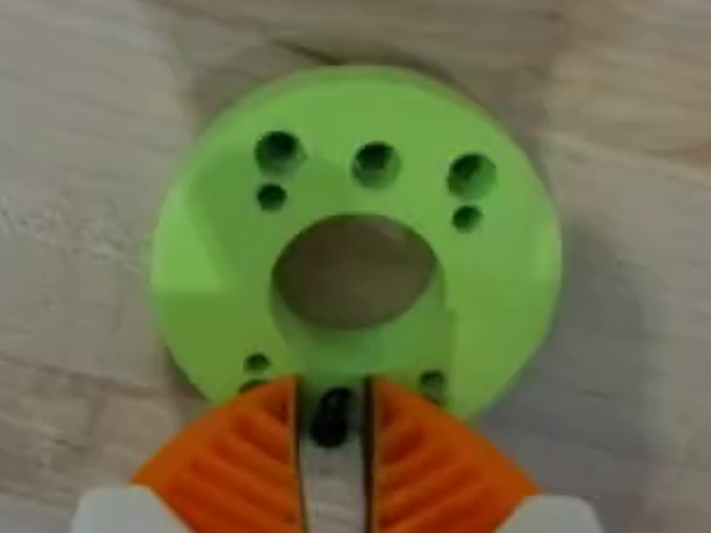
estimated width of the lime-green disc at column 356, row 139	8.4 centimeters
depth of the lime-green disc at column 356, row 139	16.5 centimeters
